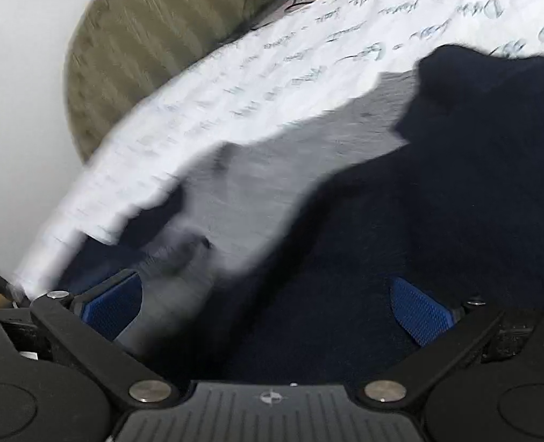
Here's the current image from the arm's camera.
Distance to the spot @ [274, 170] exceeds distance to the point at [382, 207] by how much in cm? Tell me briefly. 10.3 cm more distance.
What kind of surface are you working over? It looks like a bed or similar soft surface, covered with white fabric that has a small dark pattern.
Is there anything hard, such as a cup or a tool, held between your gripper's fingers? No, I can't see any hard object between my fingers, only dark fabric in front of and around them.
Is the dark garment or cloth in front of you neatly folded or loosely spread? It is loosely spread, with uneven edges and soft creases.
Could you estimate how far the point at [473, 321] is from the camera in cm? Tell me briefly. I'd estimate 8.1 cm.
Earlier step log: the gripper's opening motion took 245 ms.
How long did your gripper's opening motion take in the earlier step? It took 245 ms.
